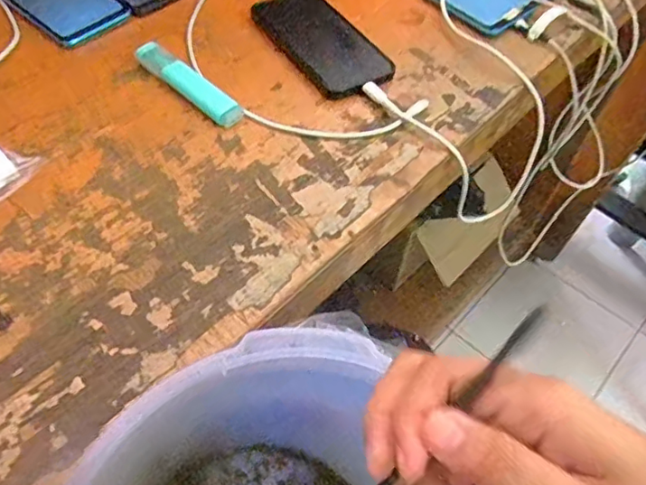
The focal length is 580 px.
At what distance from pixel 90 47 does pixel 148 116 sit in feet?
0.352

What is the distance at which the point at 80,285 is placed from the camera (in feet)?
1.218

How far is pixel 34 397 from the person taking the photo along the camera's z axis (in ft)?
1.071

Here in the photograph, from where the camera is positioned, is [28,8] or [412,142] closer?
[412,142]

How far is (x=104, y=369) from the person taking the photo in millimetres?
341

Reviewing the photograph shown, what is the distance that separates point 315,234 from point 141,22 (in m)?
0.288

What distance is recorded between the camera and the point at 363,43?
53.2cm

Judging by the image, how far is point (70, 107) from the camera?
0.470 metres

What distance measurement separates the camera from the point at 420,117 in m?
0.497

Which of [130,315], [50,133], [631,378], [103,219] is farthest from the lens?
[631,378]

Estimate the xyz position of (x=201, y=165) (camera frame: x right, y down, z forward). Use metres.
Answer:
(-0.094, -0.059, 0.443)

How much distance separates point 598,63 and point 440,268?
48.4 centimetres

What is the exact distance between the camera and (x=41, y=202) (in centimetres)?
40.6

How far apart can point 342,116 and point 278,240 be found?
0.455 feet

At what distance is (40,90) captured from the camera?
1.562 feet

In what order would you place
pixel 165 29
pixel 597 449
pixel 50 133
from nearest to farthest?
pixel 597 449, pixel 50 133, pixel 165 29

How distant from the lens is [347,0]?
0.571 meters

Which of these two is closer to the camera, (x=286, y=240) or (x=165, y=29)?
(x=286, y=240)

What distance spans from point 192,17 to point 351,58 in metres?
0.157

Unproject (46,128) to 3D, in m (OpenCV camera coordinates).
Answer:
(-0.222, -0.091, 0.454)

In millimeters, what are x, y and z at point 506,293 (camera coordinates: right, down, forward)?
(430, 120, 1385)

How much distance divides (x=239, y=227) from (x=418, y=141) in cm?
16.6

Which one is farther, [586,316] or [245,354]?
[586,316]
